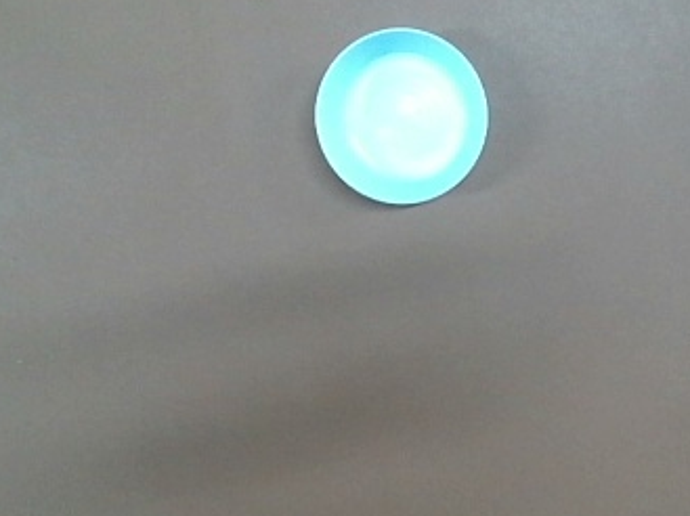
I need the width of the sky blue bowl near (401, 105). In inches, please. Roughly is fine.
Somewhere near 5 in.

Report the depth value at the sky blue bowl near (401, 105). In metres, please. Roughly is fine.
Estimated at 0.60 m.

